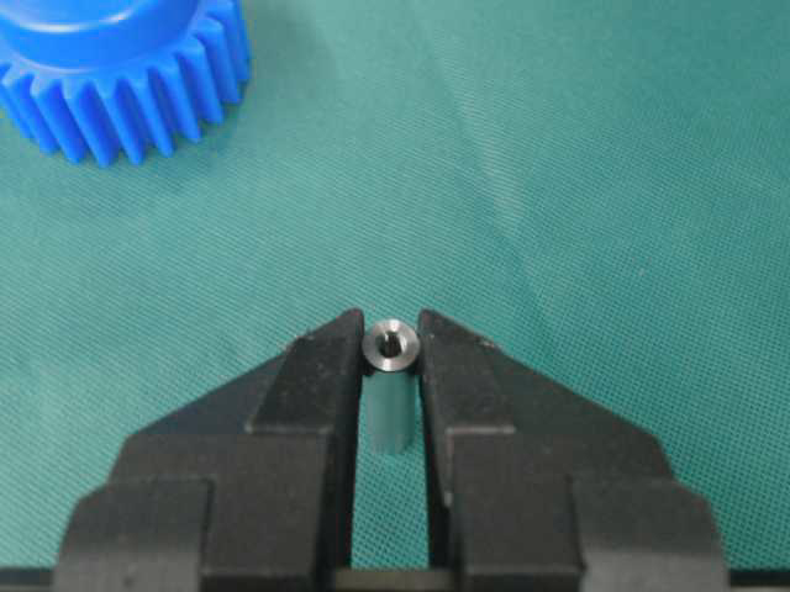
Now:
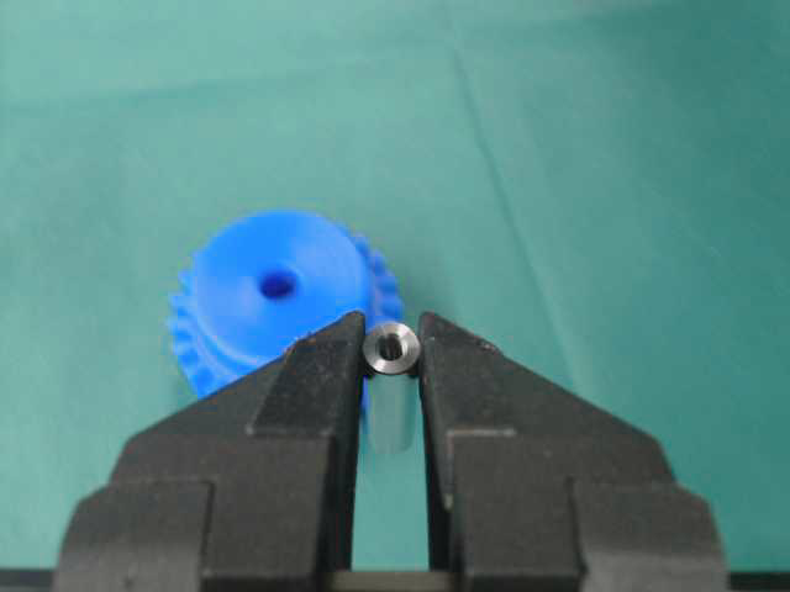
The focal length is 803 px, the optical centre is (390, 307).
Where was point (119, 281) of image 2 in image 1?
out of view
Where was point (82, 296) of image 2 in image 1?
out of view
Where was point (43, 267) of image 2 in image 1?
out of view
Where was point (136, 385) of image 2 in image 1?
out of view
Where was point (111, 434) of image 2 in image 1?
out of view
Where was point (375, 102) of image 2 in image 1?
out of view
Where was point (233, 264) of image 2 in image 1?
out of view
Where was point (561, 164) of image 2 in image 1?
out of view
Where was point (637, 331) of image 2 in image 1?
[515, 25]
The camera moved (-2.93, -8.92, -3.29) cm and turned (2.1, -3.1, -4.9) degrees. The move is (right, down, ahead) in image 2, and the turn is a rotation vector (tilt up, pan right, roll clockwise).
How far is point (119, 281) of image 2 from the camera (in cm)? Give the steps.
Same point in image 1: out of view, so can't triangulate
Depth by eye: about 31.5 cm
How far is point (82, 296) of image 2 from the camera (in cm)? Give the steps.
Same point in image 1: out of view, so can't triangulate
Depth by eye: about 31.1 cm
